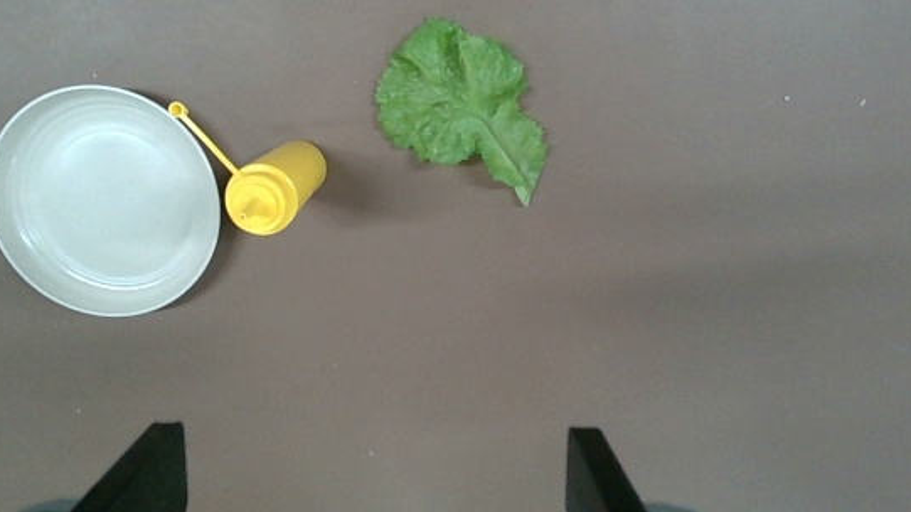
Q: If you rotated the image a half turn, which side of the yellow squeeze bottle at pixel <270, 189> would the lettuce leaf be on, right or left?
A: left
Q: In an unmirrored copy of the camera image, which side of the yellow squeeze bottle at pixel <270, 189> would the lettuce leaf appear on: right or left?
A: right
